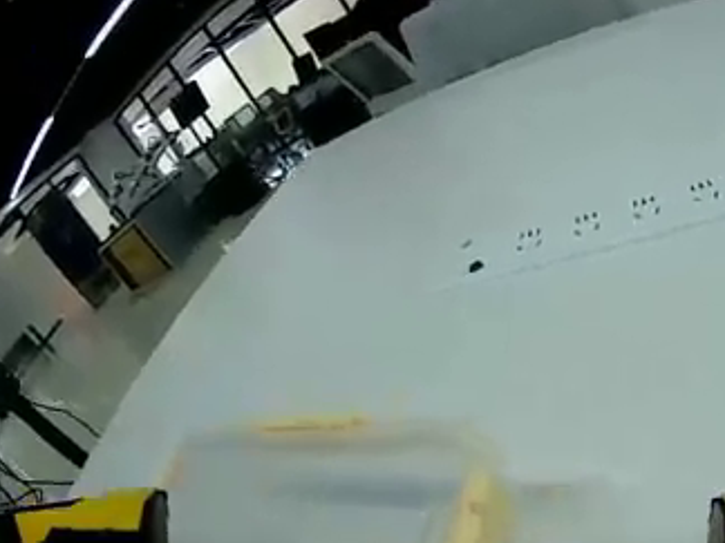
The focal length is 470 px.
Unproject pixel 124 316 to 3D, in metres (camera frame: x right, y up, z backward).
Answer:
(-2.498, -0.450, -4.447)

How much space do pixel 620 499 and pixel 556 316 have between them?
11.8 centimetres

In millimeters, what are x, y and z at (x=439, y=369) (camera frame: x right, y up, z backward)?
(45, -58, -271)

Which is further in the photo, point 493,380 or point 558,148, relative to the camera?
point 558,148

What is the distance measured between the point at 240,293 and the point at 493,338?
0.40 metres

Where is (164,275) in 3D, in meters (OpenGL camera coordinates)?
(-2.098, -0.044, -4.664)

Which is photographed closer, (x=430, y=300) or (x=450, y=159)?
(x=430, y=300)

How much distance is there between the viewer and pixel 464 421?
22.9 cm

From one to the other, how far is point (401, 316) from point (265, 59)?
5478 mm

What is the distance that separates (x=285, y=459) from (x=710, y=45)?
60.5 centimetres

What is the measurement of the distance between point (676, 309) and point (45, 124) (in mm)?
6532

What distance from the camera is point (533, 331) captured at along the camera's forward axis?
0.25 metres

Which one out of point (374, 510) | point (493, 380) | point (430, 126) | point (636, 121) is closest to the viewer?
point (374, 510)

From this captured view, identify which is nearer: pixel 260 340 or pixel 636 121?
pixel 636 121

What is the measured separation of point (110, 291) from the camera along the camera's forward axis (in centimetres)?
557.4

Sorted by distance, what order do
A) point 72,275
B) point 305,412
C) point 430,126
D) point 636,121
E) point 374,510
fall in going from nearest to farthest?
point 374,510 → point 305,412 → point 636,121 → point 430,126 → point 72,275

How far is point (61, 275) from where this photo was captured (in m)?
5.15

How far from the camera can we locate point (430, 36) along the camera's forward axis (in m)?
0.83

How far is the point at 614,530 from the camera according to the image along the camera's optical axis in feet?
0.46

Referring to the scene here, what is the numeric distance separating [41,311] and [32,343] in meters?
0.40

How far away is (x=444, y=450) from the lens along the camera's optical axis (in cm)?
22.3

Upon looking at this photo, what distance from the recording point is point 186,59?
5157 millimetres

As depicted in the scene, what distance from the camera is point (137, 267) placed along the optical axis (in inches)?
191.83
